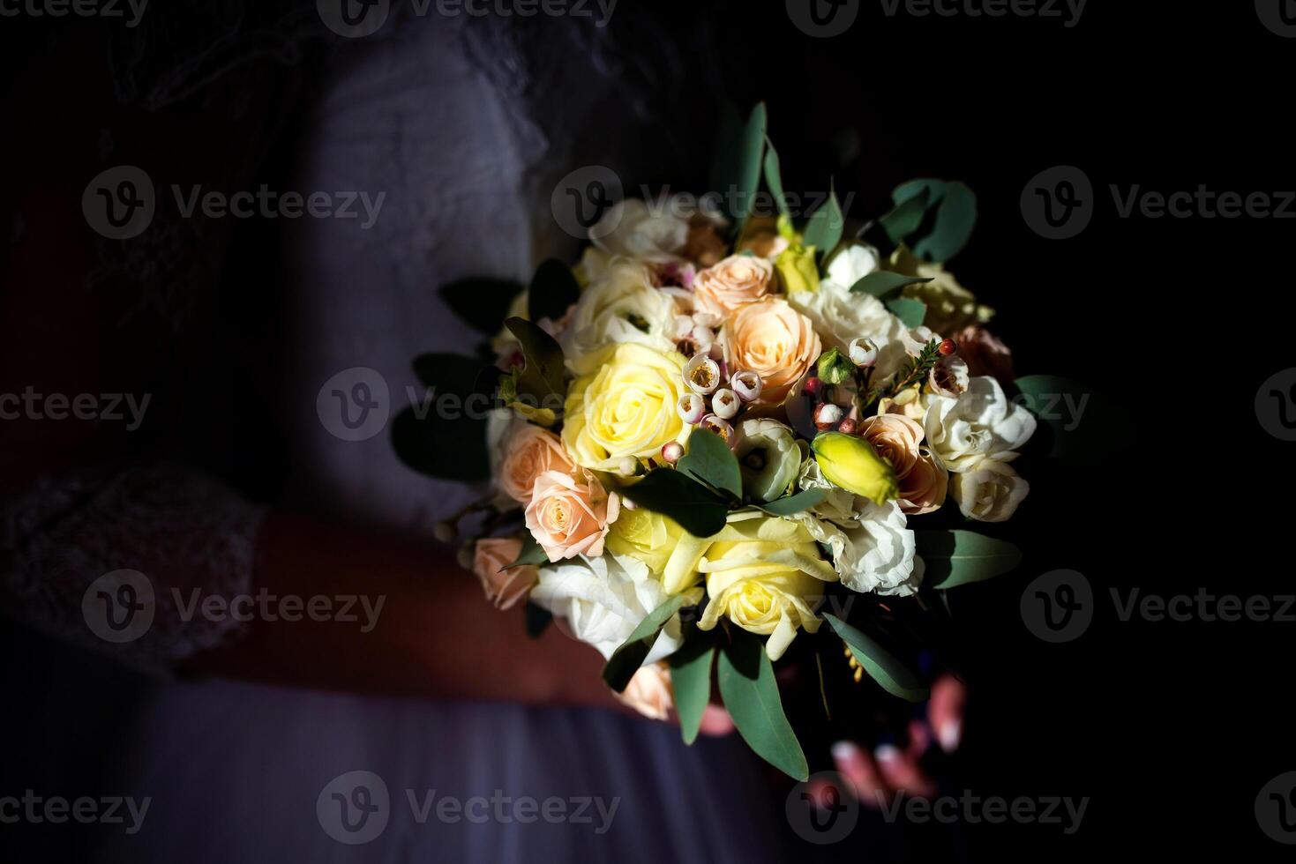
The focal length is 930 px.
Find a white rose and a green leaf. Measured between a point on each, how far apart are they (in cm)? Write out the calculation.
White rose: at (605, 601), depth ≈ 39.4 cm
Green leaf: at (759, 705), depth ≈ 40.5 cm
Gap across the image ≈ 8.1 cm
Depth gap = 40.5 − 39.4 = 1.1 cm
Distance = √(gap across the image² + depth gap²) = √(8.1² + 1.1²) = 8.2 cm
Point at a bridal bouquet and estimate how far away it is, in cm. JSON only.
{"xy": [731, 438], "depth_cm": 37.3}
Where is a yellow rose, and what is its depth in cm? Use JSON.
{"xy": [763, 578], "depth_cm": 36.7}
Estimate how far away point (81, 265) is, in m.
0.483
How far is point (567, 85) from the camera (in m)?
0.561
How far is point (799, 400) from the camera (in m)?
0.391
